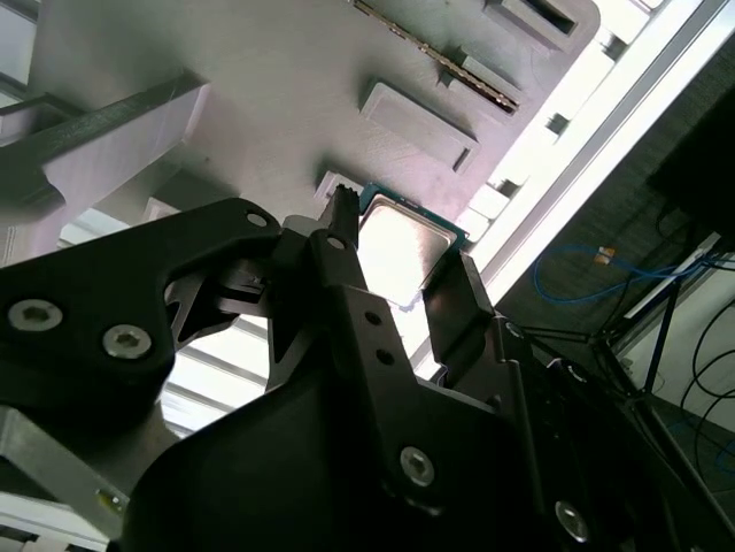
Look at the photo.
1. State how much farther from the camera the cpu at [403, 255] is than the point at [307, 380]. (in inches) Reply in plain English.
Seen from the camera, the cpu at [403, 255] lies further off than the point at [307, 380] by about 3.0 inches.
2. Which sits closer to the camera, the point at [234, 245] or the point at [52, 92], in this frame? Reply in plain English.
Checking the point at [234, 245] against the point at [52, 92], the one with less depth is the point at [234, 245].
3. State how much farther from the camera the point at [134, 102] is than the point at [95, 404]. (in inches) Reply in plain English.
Relative to the point at [95, 404], the point at [134, 102] is further back by 4.0 inches.
4. Estimate how far from the lens the point at [165, 236] is. (in inches) Reply in plain English.
The distance from the camera to the point at [165, 236] comes out to 3.7 inches.
